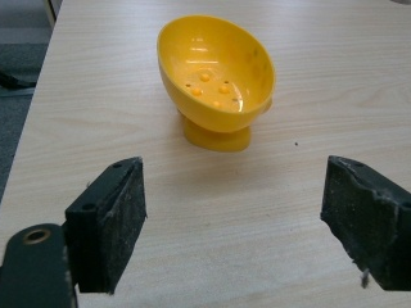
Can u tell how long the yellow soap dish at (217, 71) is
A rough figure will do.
Best guess, 101 mm.
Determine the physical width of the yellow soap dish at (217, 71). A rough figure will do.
71 mm
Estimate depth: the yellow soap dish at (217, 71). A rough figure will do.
219 mm, roughly.
